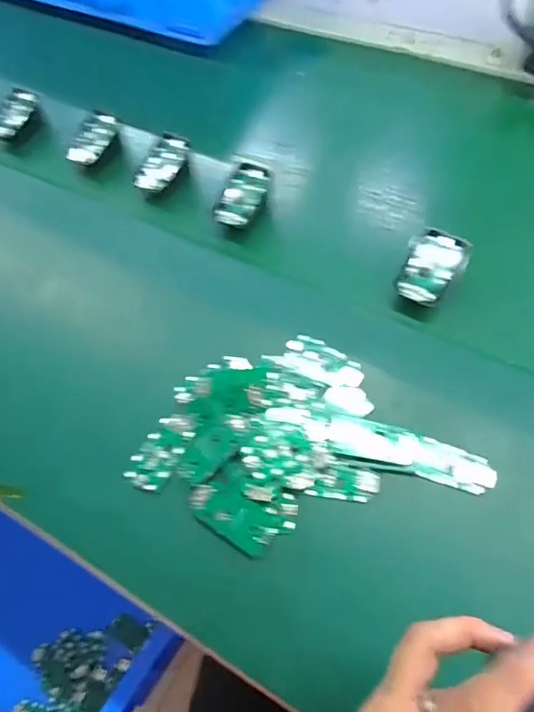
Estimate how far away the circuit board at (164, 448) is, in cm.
41.3
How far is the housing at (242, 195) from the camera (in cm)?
52.7
